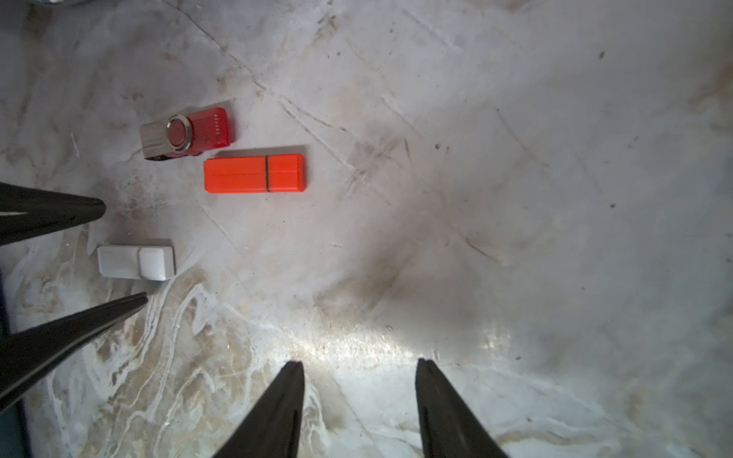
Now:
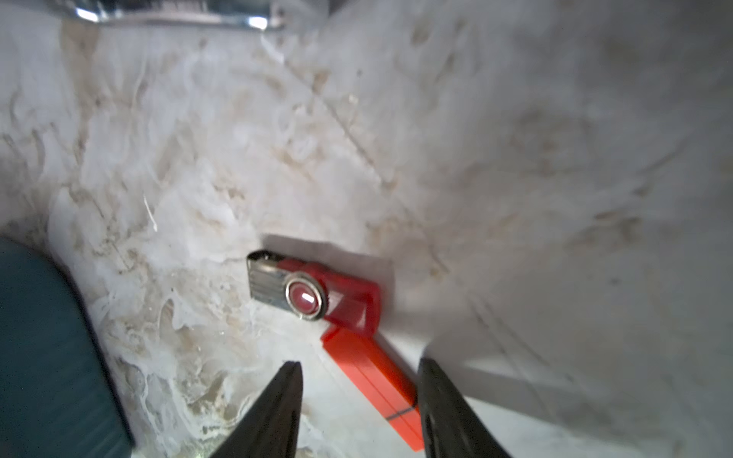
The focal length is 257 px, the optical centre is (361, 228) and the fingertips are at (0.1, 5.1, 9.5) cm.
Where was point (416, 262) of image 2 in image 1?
[248, 91]
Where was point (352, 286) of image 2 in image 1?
[206, 112]
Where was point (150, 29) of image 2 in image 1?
[84, 6]
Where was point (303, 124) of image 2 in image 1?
[174, 31]
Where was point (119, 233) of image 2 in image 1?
[46, 175]
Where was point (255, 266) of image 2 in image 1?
[145, 128]
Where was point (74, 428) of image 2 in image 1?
out of view
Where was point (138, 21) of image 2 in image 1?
[77, 2]
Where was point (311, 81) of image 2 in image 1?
[176, 4]
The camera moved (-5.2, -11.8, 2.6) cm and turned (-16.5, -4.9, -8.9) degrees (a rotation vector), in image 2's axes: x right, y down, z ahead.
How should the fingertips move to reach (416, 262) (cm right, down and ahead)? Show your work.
Same point in image 1: (248, 91)
Lens distortion: small
With the camera's turn undone = (248, 91) rotated by (16.5, 4.9, 8.9) degrees = (283, -37)
Shift in y = -37 - 262 = -299 px
Pixels from centre = -37 - 228 = -265 px
Depth = (focal length · move down - pixels from centre · move ahead) / shift = (257 · (-11.8) - (-265) · 2.6) / (-299) = (-3032.6 - (-689)) / (-299) = -2343.6 / (-299) = 7.8 cm
Right of the camera = (x - centre x) · depth / focal length = (416 - 361) · 7.8 / 257 = 1.7 cm
Down from the camera = (y - centre y) · depth / focal length = (262 - 228) · 7.8 / 257 = 1.0 cm
From the fingertips = (right, down, depth) - fingertips = (1.7, 1.0, 7.8) - (0.1, 5.1, 9.5) = (1.6, -4.1, -1.7) cm
Is that point where the fingertips would close? no
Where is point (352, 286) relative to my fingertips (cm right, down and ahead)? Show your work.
Same point in image 1: (206, 112)
Lens distortion: small
With the camera's turn undone = (206, 112) rotated by (16.5, 4.9, 8.9) degrees = (234, -11)
Shift in y = -11 - 286 = -297 px
Pixels from centre = -11 - 228 = -239 px
Depth = (focal length · move down - pixels from centre · move ahead) / shift = (257 · (-11.8) - (-239) · 2.6) / (-297) = (-3032.6 - (-621.4)) / (-297) = -2411.2 / (-297) = 8.1 cm
Right of the camera = (x - centre x) · depth / focal length = (352 - 361) · 8.1 / 257 = -0.3 cm
Down from the camera = (y - centre y) · depth / focal length = (286 - 228) · 8.1 / 257 = 1.8 cm
From the fingertips = (right, down, depth) - fingertips = (-0.3, 1.8, 8.1) - (0.1, 5.1, 9.5) = (-0.4, -3.3, -1.4) cm
Is that point where the fingertips would close? no
